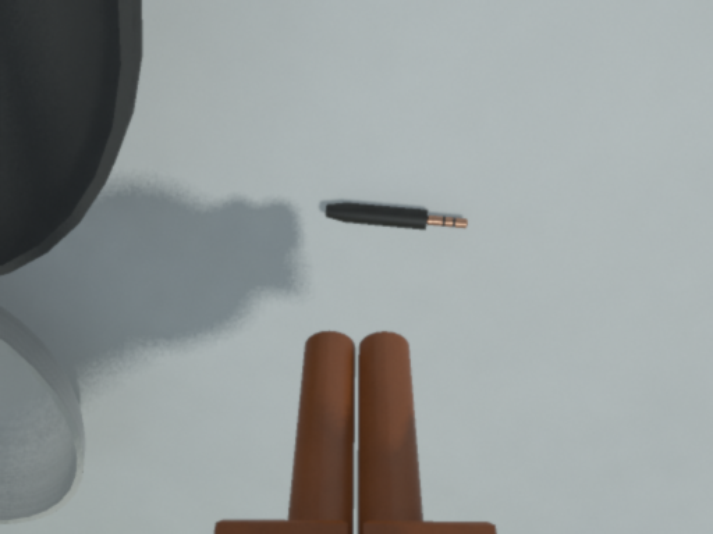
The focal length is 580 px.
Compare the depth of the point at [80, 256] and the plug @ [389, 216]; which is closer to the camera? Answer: The plug @ [389, 216].
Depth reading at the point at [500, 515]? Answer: 11.3 inches.
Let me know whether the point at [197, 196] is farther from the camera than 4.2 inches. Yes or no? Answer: Yes.
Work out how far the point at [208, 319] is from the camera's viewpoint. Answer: 9.6 inches.
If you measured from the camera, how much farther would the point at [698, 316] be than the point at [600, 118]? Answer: 1.3 inches.
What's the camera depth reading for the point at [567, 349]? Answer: 8.9 inches.
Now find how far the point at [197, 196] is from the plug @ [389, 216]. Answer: 2.8 inches.
